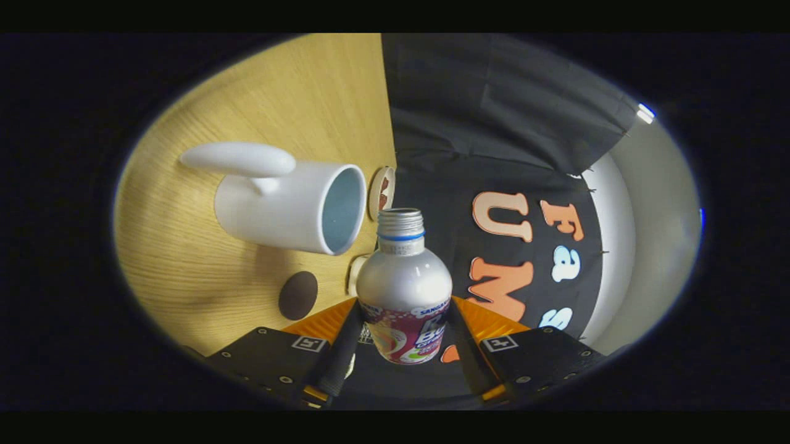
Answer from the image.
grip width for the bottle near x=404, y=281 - 5.9 centimeters
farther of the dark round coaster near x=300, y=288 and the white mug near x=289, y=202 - the dark round coaster
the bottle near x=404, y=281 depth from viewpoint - 10.8 centimeters
